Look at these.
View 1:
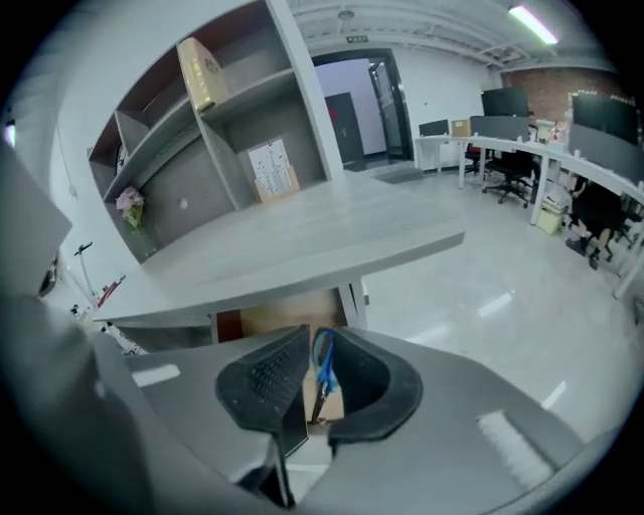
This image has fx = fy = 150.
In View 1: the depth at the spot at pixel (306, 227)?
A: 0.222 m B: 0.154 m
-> B
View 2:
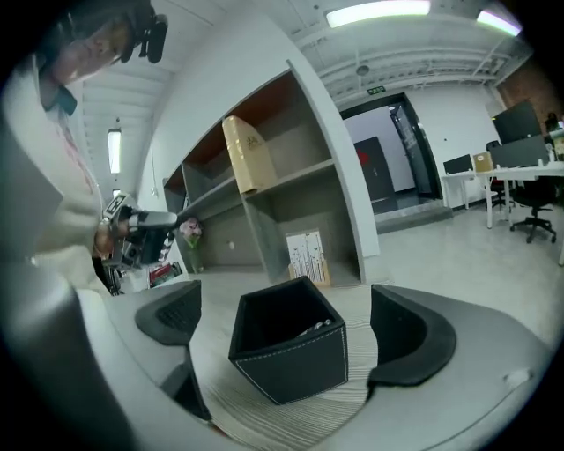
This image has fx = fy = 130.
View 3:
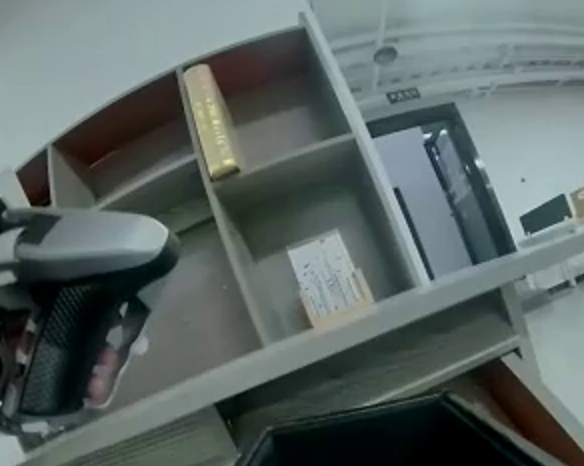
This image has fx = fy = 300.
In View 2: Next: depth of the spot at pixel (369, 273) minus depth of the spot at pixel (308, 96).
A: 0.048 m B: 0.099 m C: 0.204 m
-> A
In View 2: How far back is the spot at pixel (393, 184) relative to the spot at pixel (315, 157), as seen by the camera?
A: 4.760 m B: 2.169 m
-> B
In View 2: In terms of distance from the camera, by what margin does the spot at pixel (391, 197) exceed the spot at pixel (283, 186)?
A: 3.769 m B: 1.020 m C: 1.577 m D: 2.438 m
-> D
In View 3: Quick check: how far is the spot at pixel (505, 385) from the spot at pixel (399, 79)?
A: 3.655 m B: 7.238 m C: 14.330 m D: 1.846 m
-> A
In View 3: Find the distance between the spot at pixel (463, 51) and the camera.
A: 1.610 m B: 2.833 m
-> B
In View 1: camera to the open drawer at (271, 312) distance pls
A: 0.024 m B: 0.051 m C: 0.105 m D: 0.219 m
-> D
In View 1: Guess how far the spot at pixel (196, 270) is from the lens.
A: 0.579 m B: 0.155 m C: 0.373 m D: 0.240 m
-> B
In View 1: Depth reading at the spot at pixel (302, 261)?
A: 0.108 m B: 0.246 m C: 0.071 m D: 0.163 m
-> A
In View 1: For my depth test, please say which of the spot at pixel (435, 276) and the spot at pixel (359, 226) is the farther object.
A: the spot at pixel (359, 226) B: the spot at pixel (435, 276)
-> B
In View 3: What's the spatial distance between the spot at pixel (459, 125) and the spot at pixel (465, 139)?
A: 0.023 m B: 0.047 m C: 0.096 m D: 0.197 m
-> D
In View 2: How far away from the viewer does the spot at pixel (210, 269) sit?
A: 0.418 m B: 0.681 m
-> B
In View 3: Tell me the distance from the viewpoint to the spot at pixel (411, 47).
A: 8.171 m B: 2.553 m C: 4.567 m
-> B
